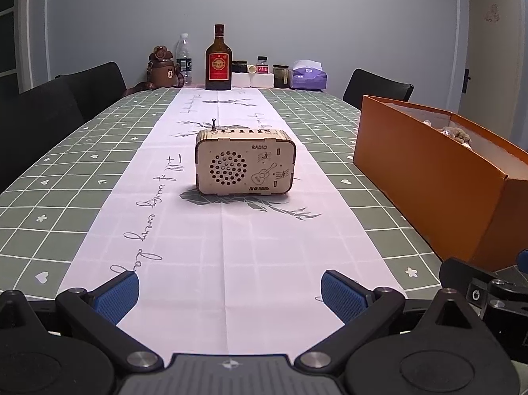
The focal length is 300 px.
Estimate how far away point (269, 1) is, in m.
1.007
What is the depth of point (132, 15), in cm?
100.1
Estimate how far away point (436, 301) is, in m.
0.074
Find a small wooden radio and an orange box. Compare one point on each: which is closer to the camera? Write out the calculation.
Small wooden radio: pixel (244, 163), depth ≈ 33.3 cm
Orange box: pixel (439, 180), depth ≈ 25.7 cm
Depths: 25.7 < 33.3
Closer to the camera: orange box
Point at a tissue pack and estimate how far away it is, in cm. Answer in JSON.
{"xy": [308, 76], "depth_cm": 110.1}
